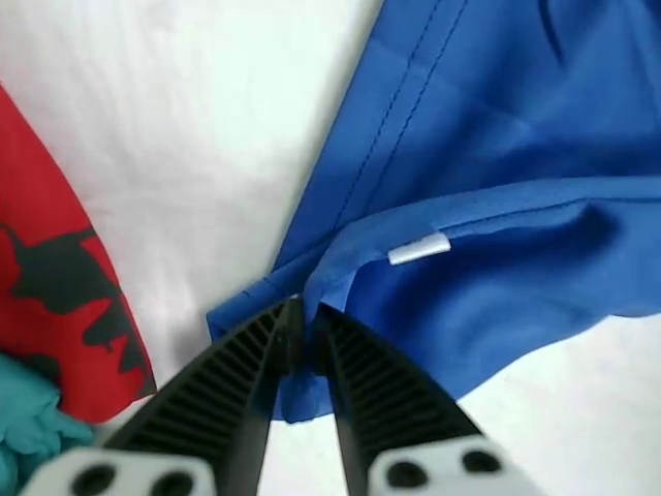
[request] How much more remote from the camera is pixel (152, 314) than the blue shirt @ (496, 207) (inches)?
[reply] 1.2 in.
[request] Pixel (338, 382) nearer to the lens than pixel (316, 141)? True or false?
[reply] True.
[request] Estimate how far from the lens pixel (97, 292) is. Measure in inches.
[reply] 5.3 in.
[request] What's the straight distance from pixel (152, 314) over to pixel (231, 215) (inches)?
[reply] 1.8 in.
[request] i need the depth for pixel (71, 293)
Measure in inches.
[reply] 5.1 in.
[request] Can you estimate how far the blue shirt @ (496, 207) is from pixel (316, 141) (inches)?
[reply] 2.1 in.
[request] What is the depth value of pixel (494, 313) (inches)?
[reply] 5.5 in.
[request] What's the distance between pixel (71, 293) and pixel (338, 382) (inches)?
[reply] 3.2 in.
